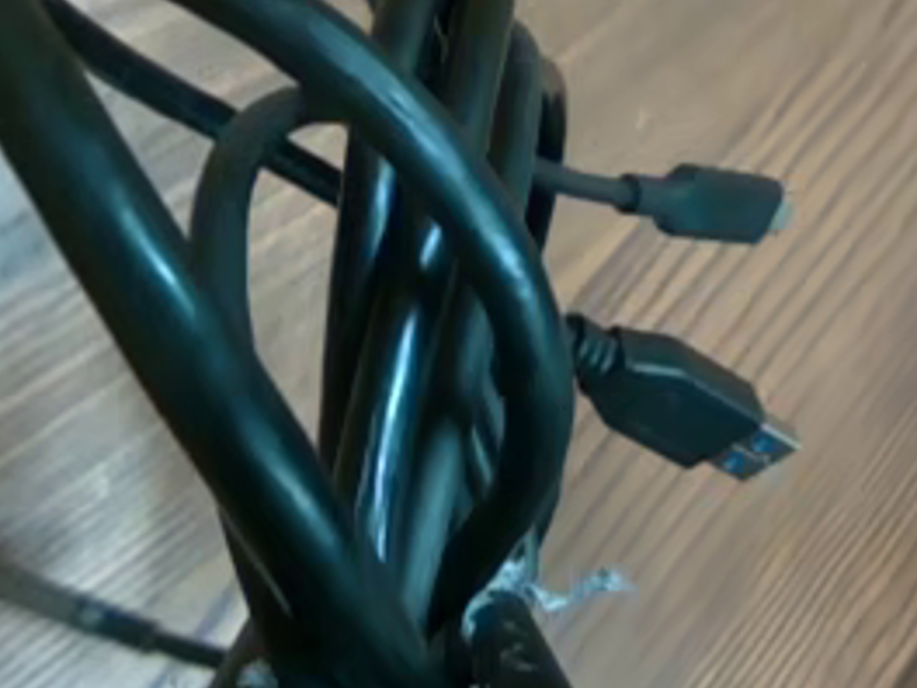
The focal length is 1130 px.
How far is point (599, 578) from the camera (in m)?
0.309
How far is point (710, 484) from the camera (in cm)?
34.2
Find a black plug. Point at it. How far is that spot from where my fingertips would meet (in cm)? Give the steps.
Where the fingertips would meet: pixel (408, 644), depth: about 9.5 cm
Black plug: pixel (675, 401), depth: about 17.0 cm
Ahead = object depth - fingertip depth = 17.0 - 9.5 = 7.5 cm
Right of the fingertips: about 3.9 cm
Down from the fingertips: about -1.0 cm
Distance = sqrt(ahead^2 + right^2 + down^2) = sqrt(7.5^2 + 3.9^2 + (-1.0)^2) = 8.5 cm
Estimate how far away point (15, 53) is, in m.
0.068
